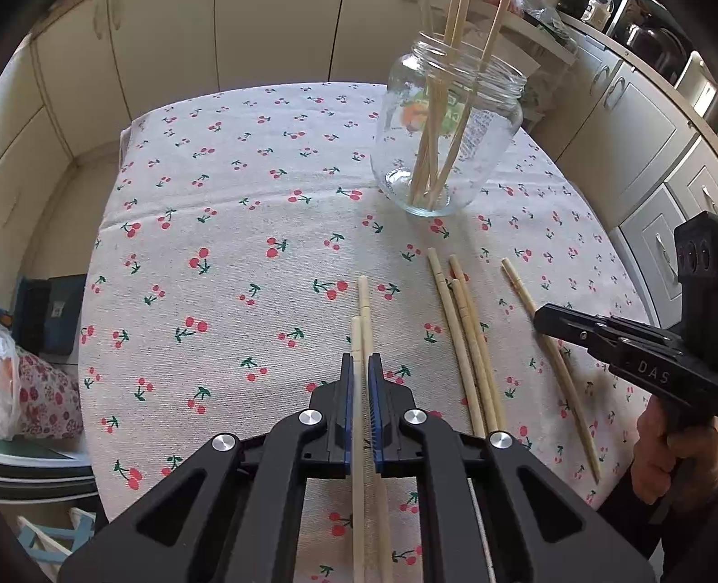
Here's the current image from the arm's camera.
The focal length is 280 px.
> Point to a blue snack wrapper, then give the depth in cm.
No blue snack wrapper in this image.
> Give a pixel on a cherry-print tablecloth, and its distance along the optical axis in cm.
223,223, 16 cm
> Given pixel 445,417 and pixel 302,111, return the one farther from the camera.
Pixel 302,111.
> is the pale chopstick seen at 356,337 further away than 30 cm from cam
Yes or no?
No.
